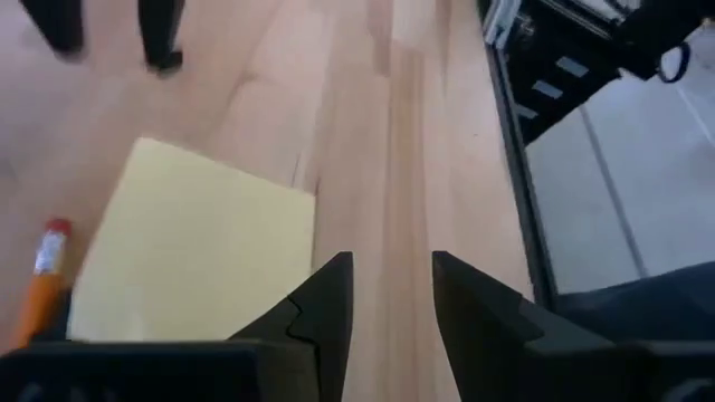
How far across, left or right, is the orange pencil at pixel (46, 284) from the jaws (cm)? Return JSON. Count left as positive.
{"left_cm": 11.7}

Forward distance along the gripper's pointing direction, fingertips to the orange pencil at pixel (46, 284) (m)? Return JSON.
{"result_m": 0.008}

